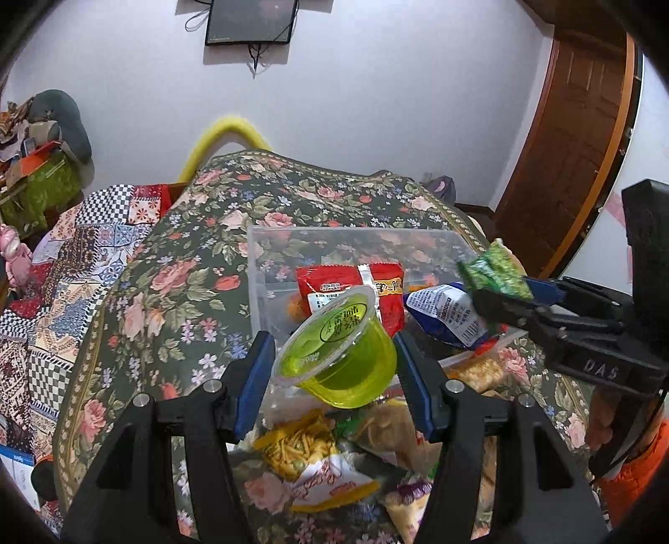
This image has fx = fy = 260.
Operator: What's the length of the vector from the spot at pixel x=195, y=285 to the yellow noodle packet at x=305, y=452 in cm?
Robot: 20.3 cm
